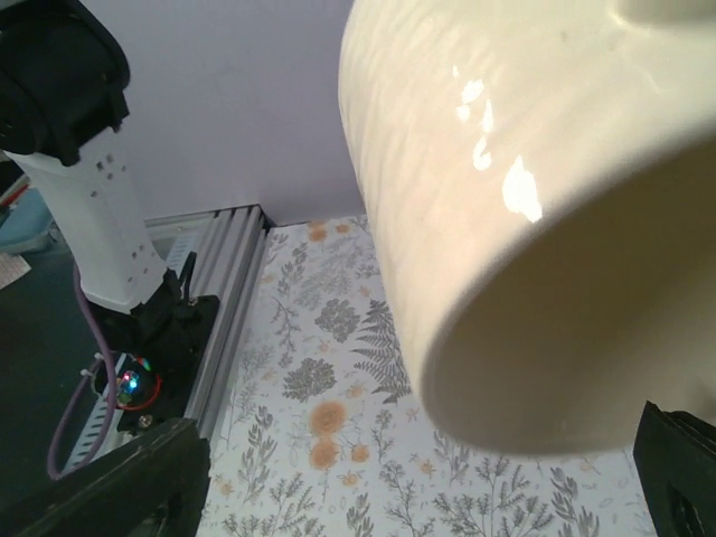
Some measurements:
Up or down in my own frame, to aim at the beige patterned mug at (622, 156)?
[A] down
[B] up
[B] up
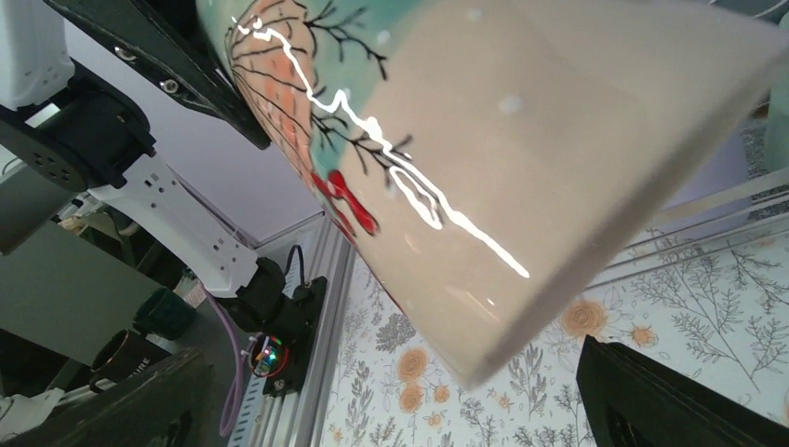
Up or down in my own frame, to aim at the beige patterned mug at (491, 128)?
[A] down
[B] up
[B] up
